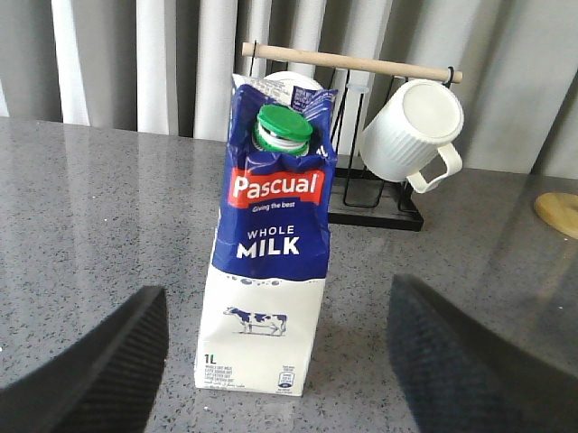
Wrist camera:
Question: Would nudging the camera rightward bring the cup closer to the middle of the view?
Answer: yes

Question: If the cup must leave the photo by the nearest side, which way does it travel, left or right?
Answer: right

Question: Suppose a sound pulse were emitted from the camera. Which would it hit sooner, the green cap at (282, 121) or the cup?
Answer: the green cap

